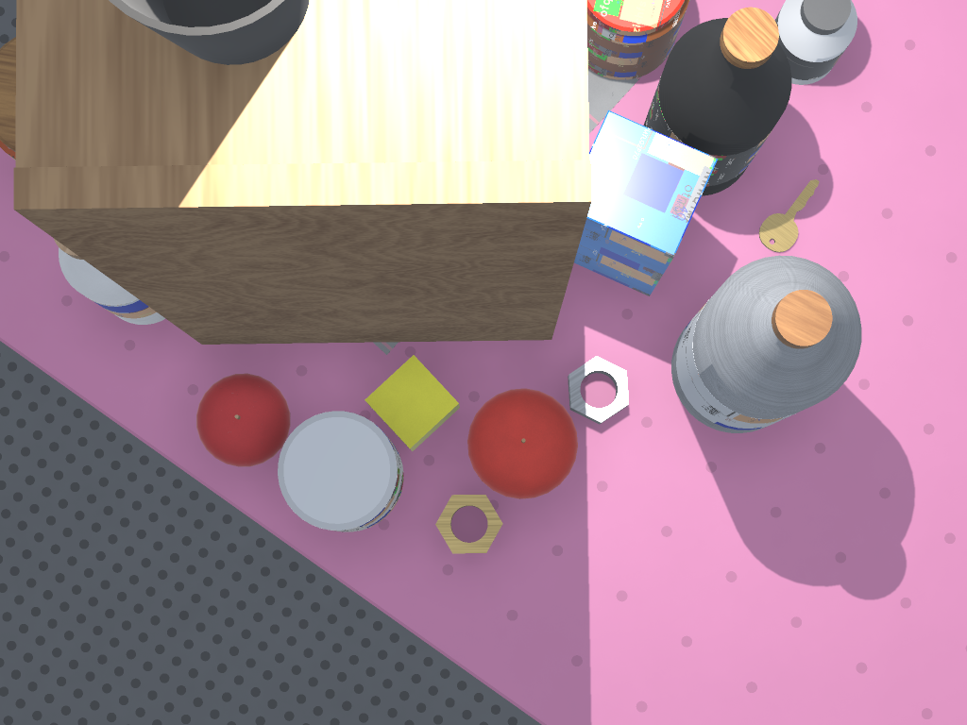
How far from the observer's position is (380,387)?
1402 mm

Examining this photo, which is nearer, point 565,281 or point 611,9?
point 565,281

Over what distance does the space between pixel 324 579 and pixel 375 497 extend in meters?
0.898

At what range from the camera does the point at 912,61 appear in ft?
4.803

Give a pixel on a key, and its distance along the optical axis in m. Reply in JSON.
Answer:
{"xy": [785, 223], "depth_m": 1.451}

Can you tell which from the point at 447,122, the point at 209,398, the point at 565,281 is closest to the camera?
the point at 447,122

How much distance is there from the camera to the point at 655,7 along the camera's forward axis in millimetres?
1334

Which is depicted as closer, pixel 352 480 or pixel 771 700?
pixel 352 480

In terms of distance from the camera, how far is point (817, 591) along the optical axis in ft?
4.701

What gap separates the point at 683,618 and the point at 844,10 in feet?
1.344

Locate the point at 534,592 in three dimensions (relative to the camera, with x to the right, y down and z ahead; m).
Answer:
(0.034, 0.153, 1.434)

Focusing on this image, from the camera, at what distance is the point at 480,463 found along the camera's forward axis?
139.0 cm

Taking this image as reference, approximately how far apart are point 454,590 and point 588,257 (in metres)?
0.239

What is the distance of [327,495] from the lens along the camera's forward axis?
4.363 ft

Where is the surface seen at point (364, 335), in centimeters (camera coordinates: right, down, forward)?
(-7.7, -1.8, 140.2)

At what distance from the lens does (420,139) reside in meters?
0.879

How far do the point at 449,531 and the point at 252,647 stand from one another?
32.95 inches

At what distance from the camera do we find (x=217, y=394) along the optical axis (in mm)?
1396
